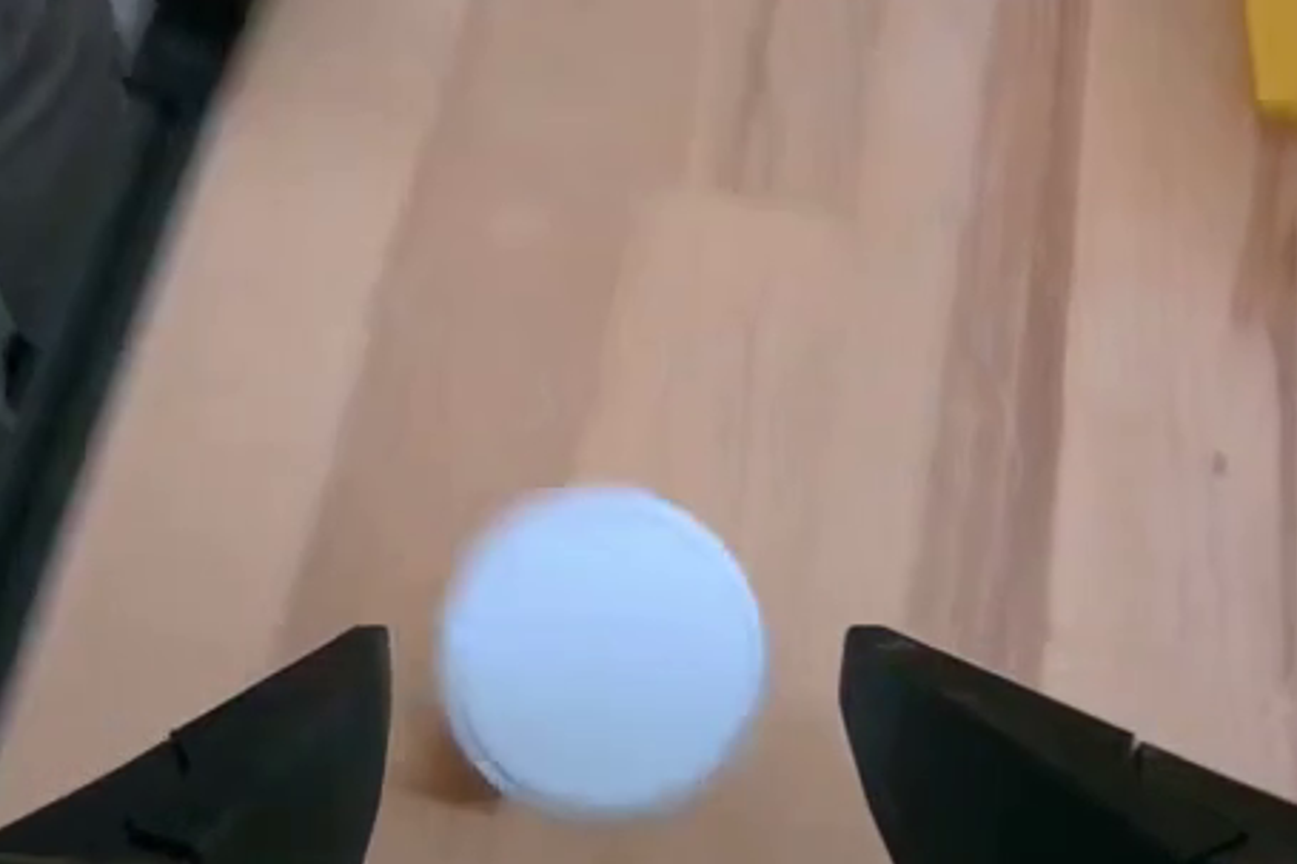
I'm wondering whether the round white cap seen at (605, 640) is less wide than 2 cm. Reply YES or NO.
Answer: NO
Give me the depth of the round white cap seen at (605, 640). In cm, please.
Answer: I'd say 10.4 cm.
